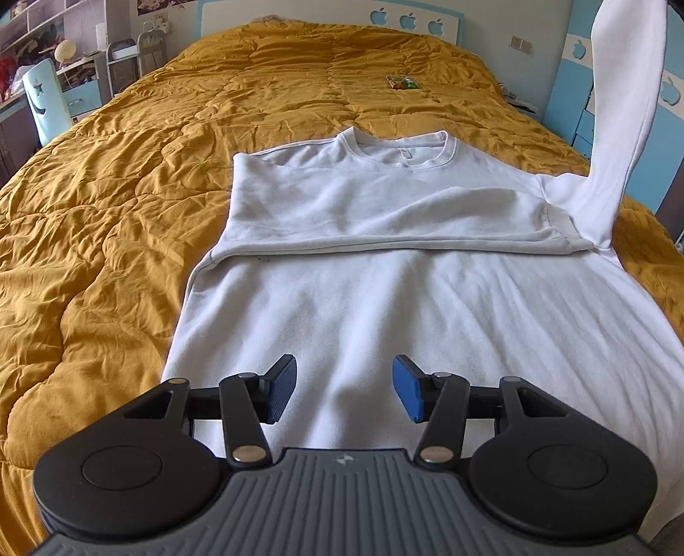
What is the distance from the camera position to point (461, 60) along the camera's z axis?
1.220 meters

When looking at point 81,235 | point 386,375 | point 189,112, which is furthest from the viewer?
point 189,112

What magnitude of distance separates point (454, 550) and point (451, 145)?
20.93 inches

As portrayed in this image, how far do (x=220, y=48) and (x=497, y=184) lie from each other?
133.5 cm

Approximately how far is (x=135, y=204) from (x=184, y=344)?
10.02 inches

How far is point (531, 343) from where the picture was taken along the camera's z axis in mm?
202

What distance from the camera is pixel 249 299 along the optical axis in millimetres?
227

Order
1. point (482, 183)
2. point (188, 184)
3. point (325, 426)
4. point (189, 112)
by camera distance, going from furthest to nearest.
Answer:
1. point (189, 112)
2. point (482, 183)
3. point (188, 184)
4. point (325, 426)

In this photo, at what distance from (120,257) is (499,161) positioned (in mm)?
568

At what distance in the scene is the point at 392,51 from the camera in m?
1.215

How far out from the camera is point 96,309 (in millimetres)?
210

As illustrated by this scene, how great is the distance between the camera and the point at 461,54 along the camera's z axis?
1.270 meters

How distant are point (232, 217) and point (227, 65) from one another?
3.825ft

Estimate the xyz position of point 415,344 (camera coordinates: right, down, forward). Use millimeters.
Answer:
(46, 37, 201)

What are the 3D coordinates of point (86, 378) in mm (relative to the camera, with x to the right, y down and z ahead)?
(-175, 62, 157)

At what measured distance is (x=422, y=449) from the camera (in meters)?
0.062

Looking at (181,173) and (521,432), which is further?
(181,173)

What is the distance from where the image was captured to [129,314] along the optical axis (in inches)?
8.57

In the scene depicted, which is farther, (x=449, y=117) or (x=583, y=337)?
(x=449, y=117)

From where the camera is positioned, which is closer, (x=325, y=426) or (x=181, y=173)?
(x=325, y=426)

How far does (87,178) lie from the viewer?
0.347 metres

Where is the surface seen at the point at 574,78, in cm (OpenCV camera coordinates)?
(151.3, -136.6, 134.3)

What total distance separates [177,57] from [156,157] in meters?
1.174
